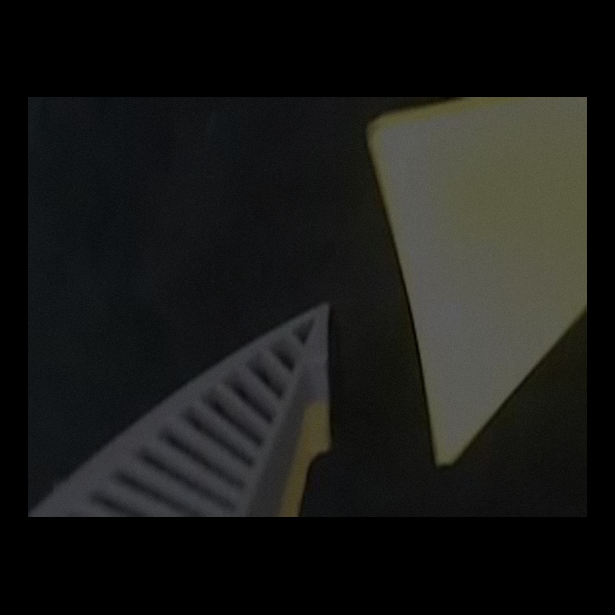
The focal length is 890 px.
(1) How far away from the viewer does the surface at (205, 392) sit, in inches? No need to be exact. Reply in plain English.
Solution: It's about 4 inches away.
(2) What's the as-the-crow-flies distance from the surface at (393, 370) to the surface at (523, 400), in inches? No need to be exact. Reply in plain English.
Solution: 1 inch or so.
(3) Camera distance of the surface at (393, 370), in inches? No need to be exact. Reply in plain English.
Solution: 7 inches from the camera.
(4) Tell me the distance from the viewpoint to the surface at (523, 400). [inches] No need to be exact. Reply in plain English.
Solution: 7 inches or so.
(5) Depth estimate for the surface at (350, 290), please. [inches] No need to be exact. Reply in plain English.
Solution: The depth is 6 inches.
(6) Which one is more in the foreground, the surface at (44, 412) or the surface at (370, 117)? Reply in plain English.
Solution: Looks like the surface at (370, 117).
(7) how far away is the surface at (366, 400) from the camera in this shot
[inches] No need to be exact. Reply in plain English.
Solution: The camera is 7 inches from the surface at (366, 400).
